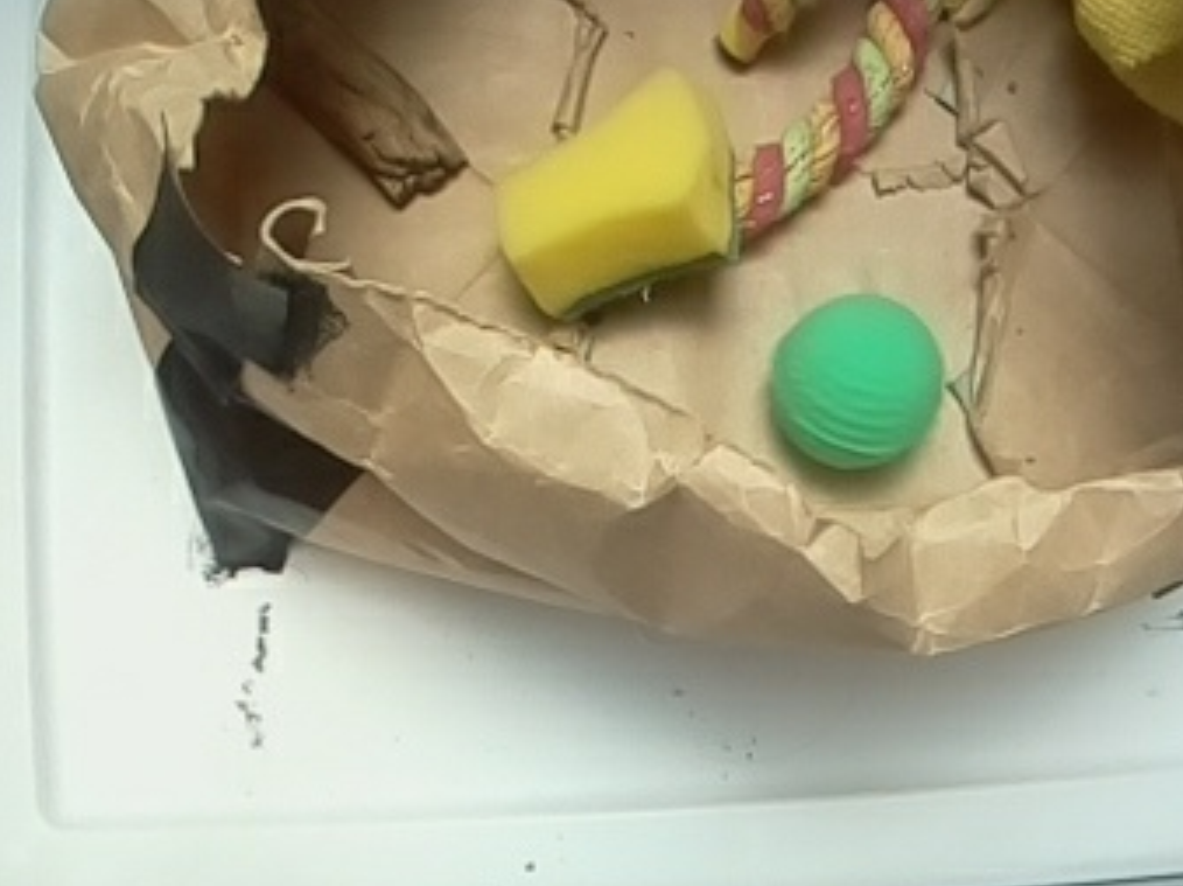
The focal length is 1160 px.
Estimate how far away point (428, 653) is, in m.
0.296
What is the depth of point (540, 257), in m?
0.268
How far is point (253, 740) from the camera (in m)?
0.295
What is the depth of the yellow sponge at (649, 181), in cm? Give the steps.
True span ~ 5.6 cm
Edges: (501, 237), (730, 151)
Apparent span = sqrt((730 - 501)**2 + (237 - 151)**2) = 245 px
Depth = focal length * true span / apparent span = 1160 * 5.6 / 245 = 26.5 cm
